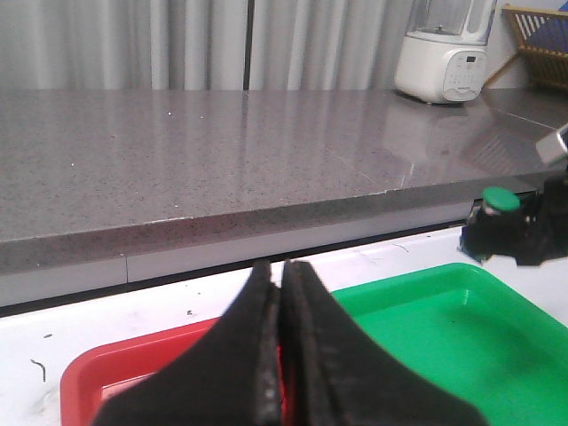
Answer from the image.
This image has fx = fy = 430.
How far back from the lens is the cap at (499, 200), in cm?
about 45cm
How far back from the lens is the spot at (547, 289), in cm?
about 61cm
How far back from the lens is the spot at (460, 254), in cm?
about 68cm
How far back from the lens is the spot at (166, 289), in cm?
about 55cm
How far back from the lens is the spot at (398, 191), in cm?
about 66cm
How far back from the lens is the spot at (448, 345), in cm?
about 49cm
